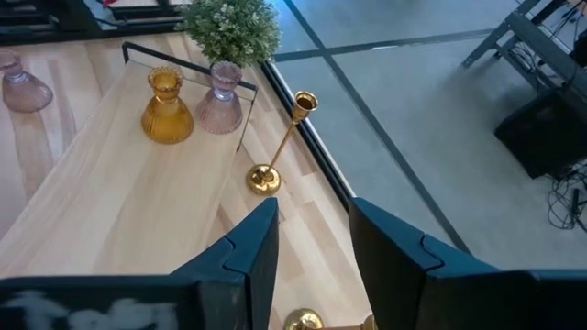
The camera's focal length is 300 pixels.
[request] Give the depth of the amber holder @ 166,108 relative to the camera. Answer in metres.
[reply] 0.38
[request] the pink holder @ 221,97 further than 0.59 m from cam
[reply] No.
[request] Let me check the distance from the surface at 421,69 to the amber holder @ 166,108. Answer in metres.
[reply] 2.60
